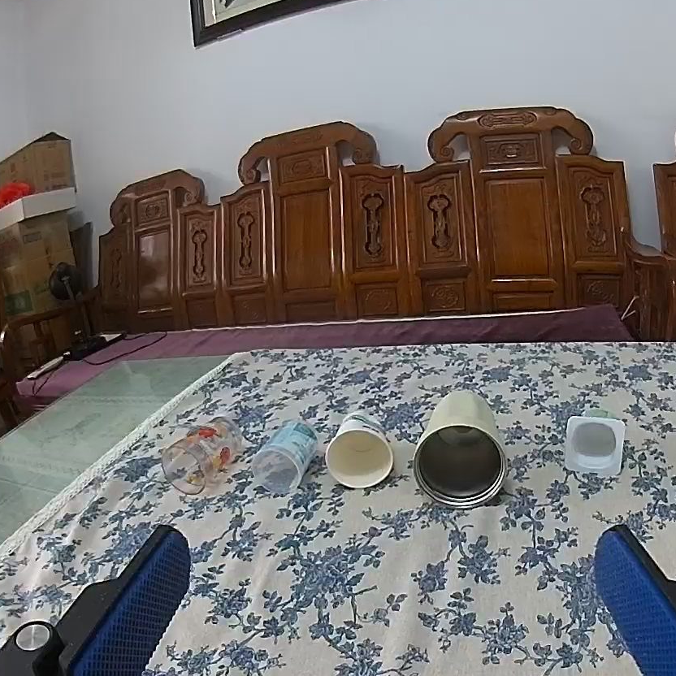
Prompt: For the white paper cup @ column 359, row 451 to have a smaller x coordinate than the small white square cup @ column 595, row 444, which way must the x-axis increase across the image: right or left?
Response: right

Prompt: Sliding the cream metal-lined tumbler straight sideways out of the frame, which way is the longer trip, right or left?
Response: left

Prompt: If something were placed exactly halfway between the cream metal-lined tumbler and the small white square cup @ column 595, row 444, would it appear to the left of the cream metal-lined tumbler?
Response: no

